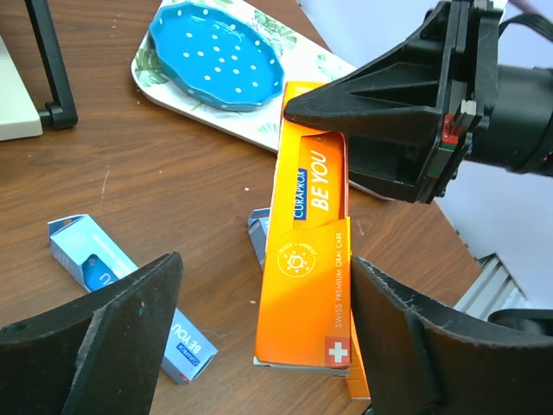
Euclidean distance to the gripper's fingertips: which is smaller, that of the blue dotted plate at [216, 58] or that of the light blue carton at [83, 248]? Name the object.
the light blue carton
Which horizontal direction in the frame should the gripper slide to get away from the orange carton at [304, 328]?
left
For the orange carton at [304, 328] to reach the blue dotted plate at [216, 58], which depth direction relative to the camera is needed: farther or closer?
farther
